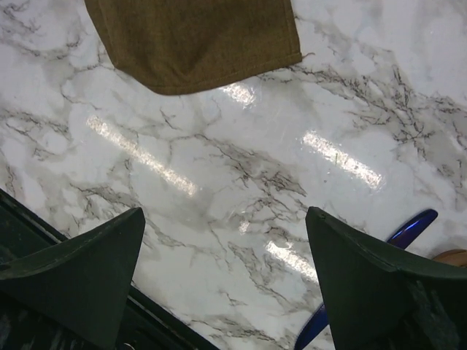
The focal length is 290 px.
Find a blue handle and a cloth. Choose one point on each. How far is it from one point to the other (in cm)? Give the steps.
Blue handle: pixel (411, 230), depth: about 28.7 cm
Cloth: pixel (180, 47), depth: about 30.3 cm
Gap across the image: about 30.4 cm
Depth gap = 30.3 - 28.7 = 1.6 cm
Straight-line distance = sqrt(gap across the image^2 + depth gap^2) = sqrt(30.4^2 + 1.6^2) = 30.4 cm
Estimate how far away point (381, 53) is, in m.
0.281
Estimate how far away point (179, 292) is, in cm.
33.6
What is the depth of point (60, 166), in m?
0.345
